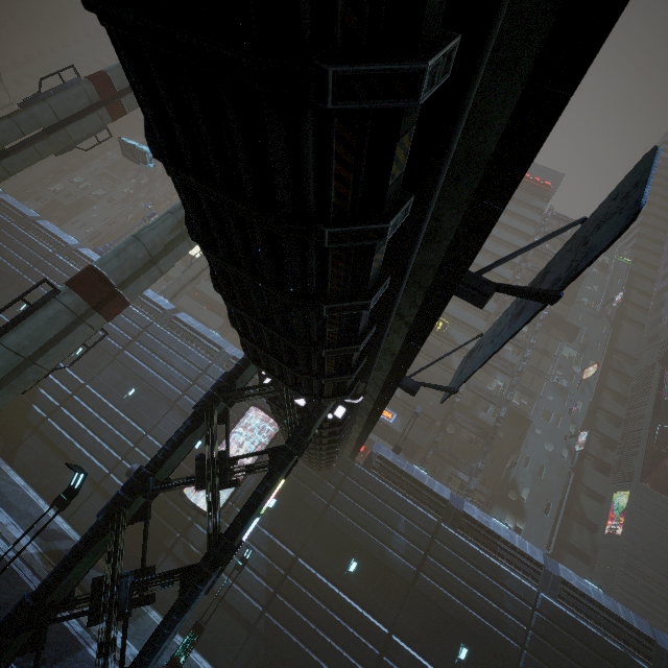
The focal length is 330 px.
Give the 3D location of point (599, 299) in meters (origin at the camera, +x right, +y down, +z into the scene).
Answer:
(34.89, -4.59, 43.88)

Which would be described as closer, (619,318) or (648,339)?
(648,339)

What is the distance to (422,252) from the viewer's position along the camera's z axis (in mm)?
5281

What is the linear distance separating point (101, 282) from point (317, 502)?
16.1 meters

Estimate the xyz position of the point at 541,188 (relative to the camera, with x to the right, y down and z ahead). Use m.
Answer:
(30.67, -21.55, 49.44)

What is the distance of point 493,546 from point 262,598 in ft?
43.7

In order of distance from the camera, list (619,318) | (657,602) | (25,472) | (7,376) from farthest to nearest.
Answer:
(619,318), (657,602), (25,472), (7,376)

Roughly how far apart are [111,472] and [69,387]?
270 inches

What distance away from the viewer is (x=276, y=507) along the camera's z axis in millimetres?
19891

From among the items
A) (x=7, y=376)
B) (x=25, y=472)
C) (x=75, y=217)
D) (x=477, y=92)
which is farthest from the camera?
(x=75, y=217)

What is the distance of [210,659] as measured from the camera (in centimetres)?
1659

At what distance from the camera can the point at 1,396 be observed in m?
11.2

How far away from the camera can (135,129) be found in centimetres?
6078

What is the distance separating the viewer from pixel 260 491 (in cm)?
799

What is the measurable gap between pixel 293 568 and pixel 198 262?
85.8ft

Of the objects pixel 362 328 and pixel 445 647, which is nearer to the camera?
pixel 362 328

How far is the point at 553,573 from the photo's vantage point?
19.0 meters

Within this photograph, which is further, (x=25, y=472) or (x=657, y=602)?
(x=657, y=602)

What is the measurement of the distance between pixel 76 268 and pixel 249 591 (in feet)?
89.3

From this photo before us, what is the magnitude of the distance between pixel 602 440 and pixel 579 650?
1045 inches

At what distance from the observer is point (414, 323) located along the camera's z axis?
22.1 ft

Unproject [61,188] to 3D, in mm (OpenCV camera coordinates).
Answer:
(-43030, -22955, 52656)

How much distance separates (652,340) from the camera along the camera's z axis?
41.0 metres
